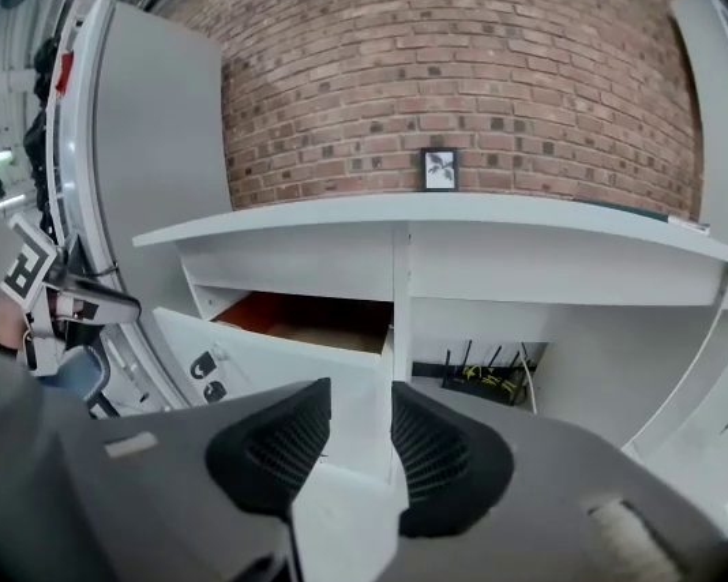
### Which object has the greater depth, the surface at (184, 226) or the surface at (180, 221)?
The surface at (180, 221)

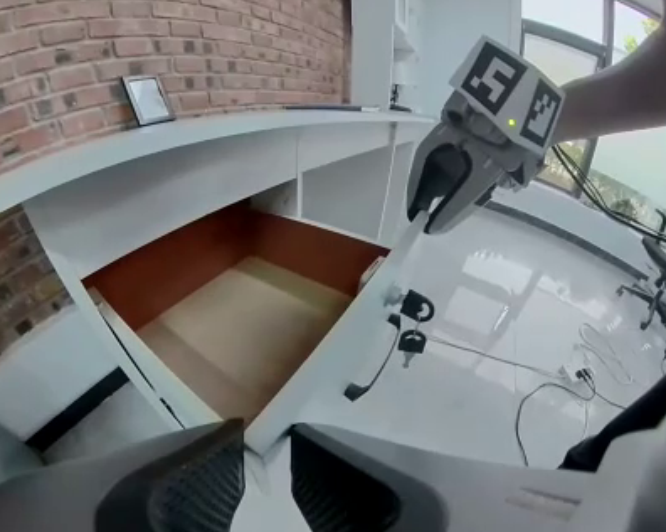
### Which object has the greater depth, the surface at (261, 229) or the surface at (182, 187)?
The surface at (261, 229)

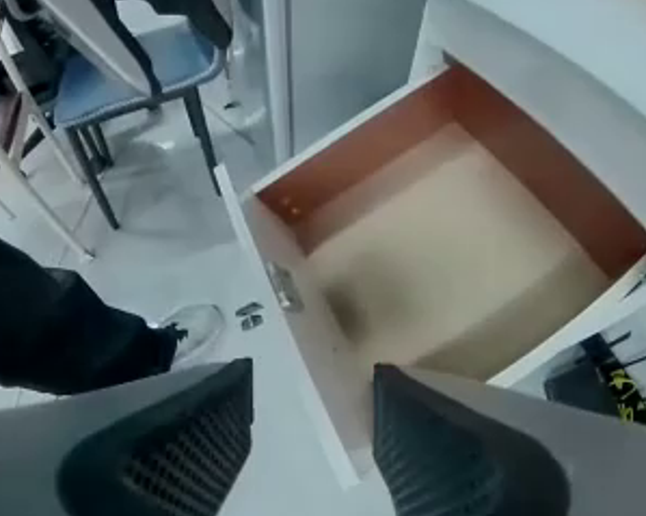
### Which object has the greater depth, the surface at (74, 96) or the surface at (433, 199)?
The surface at (74, 96)

